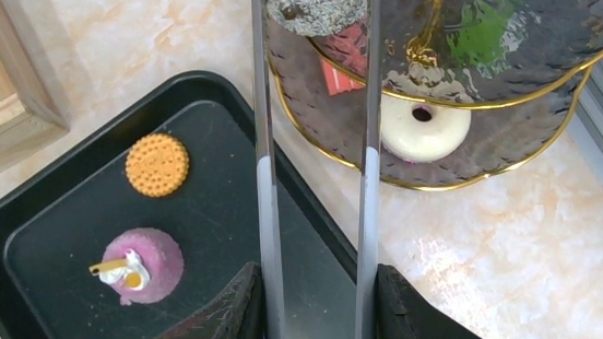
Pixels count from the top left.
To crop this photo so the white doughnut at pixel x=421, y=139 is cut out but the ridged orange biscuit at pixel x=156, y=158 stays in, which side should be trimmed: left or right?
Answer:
right
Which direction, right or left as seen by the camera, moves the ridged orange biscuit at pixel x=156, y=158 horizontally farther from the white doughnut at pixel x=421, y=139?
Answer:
left
